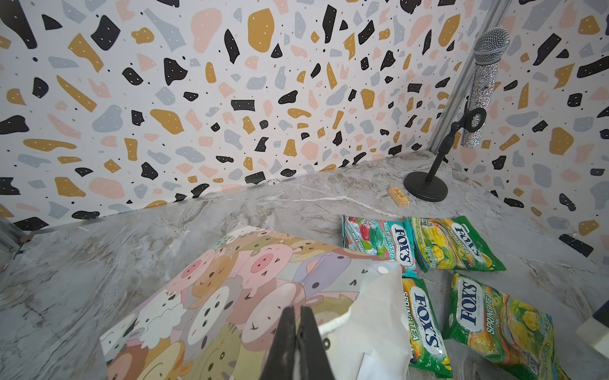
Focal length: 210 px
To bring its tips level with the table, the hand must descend 0.276 m.
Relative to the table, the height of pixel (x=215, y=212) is 0.000 m.
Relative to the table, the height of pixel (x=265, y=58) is 0.279 m.
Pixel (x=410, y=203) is 0.000 m above the table.
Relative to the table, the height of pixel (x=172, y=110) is 0.199 m.
